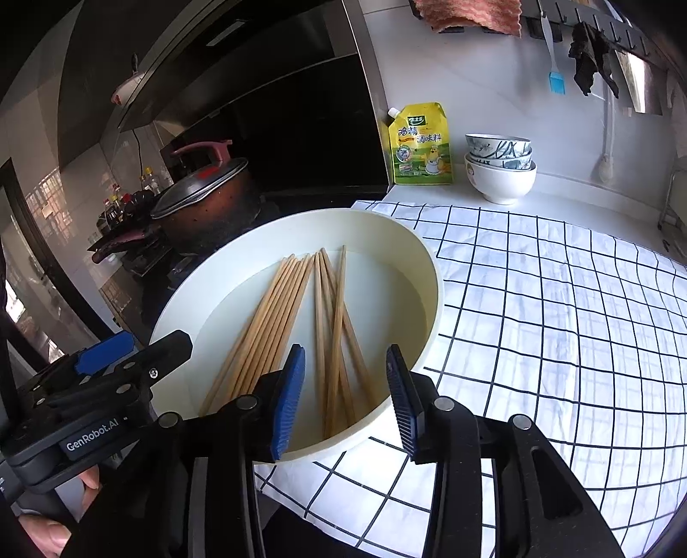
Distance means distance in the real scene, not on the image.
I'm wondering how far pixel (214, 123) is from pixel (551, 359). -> About 863 mm
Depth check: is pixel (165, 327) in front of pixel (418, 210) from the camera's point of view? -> Yes
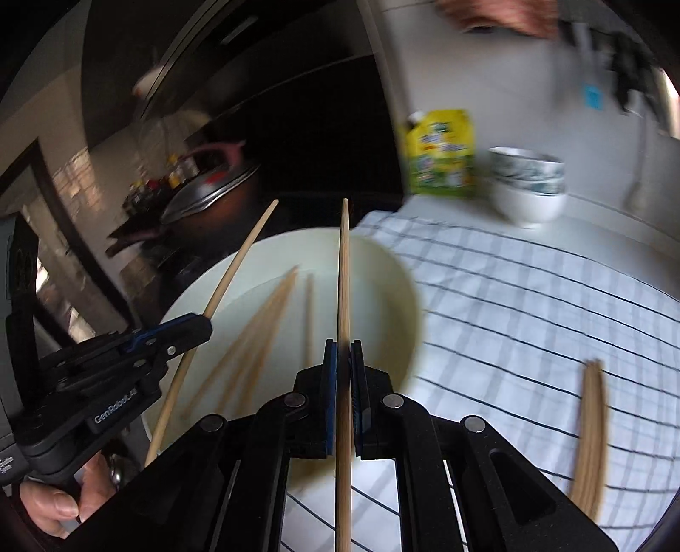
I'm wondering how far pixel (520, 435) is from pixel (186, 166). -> About 1291 mm
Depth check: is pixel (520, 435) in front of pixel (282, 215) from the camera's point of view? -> Yes
